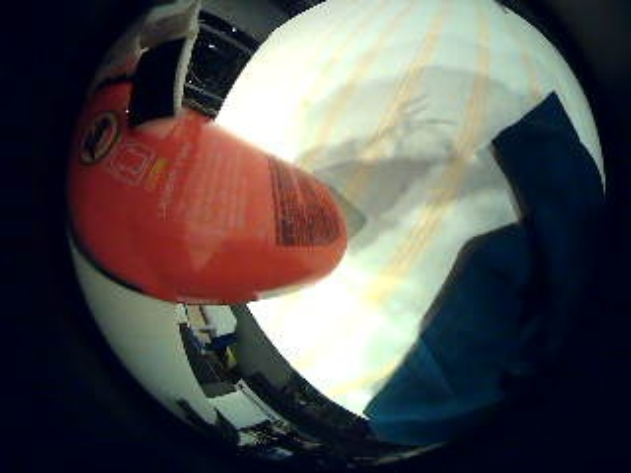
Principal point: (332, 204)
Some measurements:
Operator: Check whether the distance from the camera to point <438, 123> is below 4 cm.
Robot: nope
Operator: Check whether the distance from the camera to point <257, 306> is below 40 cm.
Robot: yep
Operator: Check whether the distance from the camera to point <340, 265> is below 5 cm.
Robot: nope
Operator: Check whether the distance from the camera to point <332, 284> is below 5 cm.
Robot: nope
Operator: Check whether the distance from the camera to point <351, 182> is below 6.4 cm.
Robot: nope
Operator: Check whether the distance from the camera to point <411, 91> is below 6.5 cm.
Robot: nope
